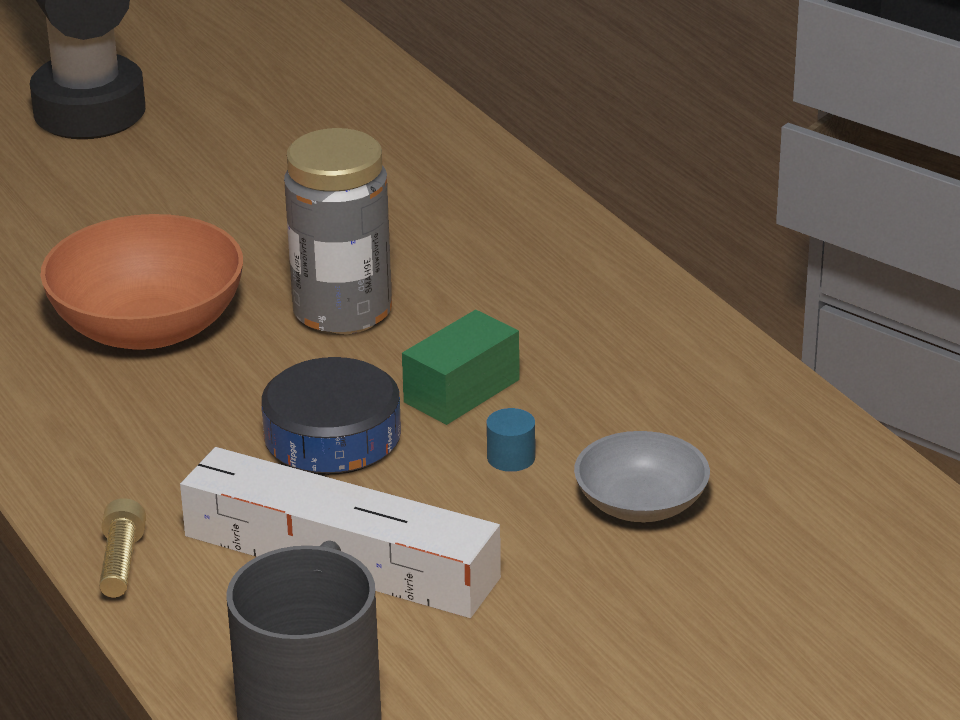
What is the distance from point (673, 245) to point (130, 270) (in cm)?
173.0

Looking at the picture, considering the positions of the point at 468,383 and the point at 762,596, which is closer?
the point at 762,596

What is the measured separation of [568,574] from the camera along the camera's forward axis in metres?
1.463

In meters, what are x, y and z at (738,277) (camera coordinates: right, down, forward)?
(0.336, -0.107, 3.308)

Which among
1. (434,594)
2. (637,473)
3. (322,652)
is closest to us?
(322,652)

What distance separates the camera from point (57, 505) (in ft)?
5.006

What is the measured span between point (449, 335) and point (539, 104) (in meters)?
2.147

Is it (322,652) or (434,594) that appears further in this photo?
(434,594)

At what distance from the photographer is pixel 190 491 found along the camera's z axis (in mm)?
1476

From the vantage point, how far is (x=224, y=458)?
1495mm

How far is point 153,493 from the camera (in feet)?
5.034

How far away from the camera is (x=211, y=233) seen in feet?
5.606

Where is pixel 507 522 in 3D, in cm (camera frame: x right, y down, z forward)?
(1.6, 9.6, 150.5)

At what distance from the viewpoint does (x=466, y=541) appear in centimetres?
142.5

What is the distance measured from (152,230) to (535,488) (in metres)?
0.359

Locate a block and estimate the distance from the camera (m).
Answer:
[460, 366], 1.575 m

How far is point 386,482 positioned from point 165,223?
0.291 m

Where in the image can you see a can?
[331,415]

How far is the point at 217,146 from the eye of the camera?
6.220 ft
